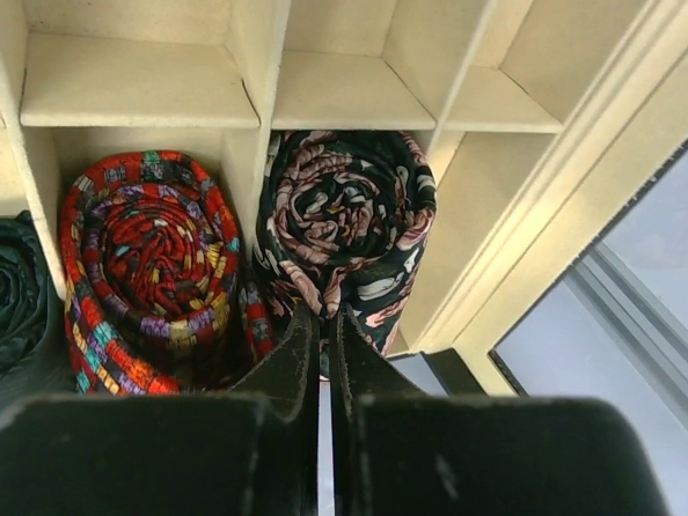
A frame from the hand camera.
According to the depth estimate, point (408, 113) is 14.6 centimetres from the camera.
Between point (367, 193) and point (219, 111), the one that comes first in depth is point (219, 111).
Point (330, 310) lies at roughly 13.5 centimetres from the camera.
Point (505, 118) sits 16.3 centimetres from the camera.
